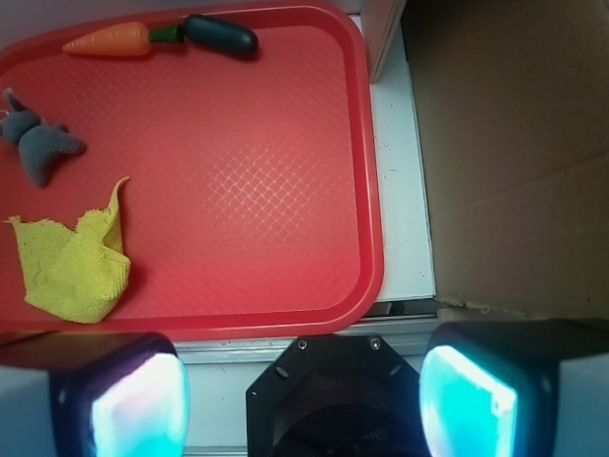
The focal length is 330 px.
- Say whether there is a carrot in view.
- Yes, a toy carrot.
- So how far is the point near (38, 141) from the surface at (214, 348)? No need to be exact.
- roughly 0.24 m
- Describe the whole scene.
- A red tray sits on a white surface and holds a toy carrot, a dark green rounded object, a small grey plush toy and a crumpled yellow cloth. Brown cardboard stands to the right. Part of a black gripper with two glowing, bluish fingertips shows along the bottom.
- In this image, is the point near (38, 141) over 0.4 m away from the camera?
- no
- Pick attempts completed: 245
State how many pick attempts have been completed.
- 245 pick attempts have been completed.
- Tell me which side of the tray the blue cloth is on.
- The cloth is yellow, on the left.
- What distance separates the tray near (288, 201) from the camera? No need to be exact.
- roughly 0.29 m
